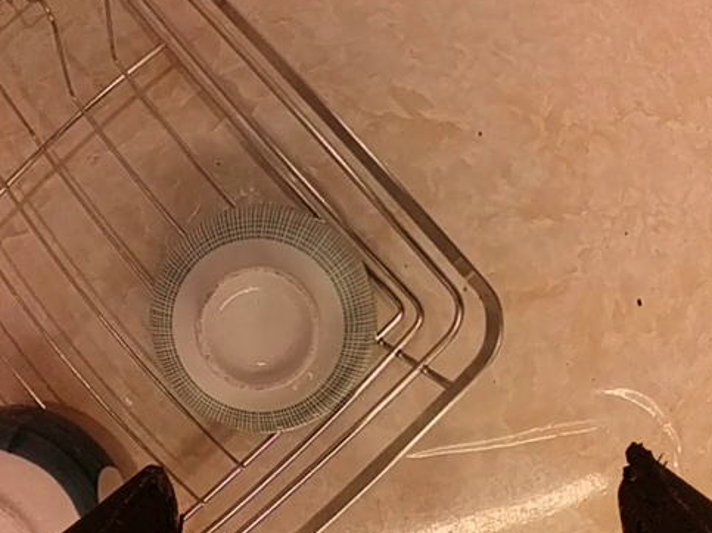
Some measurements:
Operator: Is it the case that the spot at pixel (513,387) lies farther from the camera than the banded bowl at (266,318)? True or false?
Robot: True.
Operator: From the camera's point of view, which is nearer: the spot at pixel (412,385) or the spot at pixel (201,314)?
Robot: The spot at pixel (201,314).
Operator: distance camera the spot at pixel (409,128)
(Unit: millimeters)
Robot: Approx. 297 millimetres.
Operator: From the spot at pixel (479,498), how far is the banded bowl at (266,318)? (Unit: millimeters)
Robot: Approx. 191 millimetres.
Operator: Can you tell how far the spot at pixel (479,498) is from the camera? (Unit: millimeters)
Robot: Approx. 293 millimetres.
